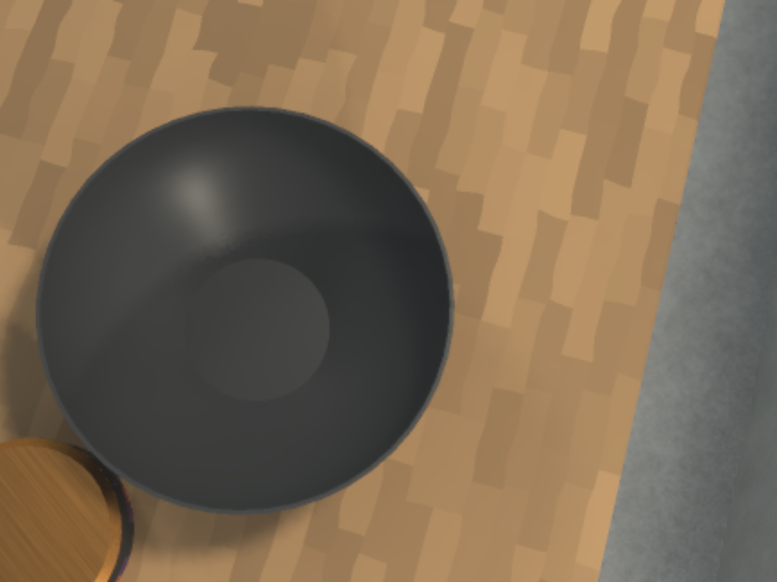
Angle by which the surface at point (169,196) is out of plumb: 42 degrees
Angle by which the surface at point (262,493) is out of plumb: 31 degrees
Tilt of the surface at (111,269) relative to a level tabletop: 48 degrees
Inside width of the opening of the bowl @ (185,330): 176 millimeters
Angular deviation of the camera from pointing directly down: 14 degrees
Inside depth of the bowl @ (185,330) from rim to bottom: 61 millimeters
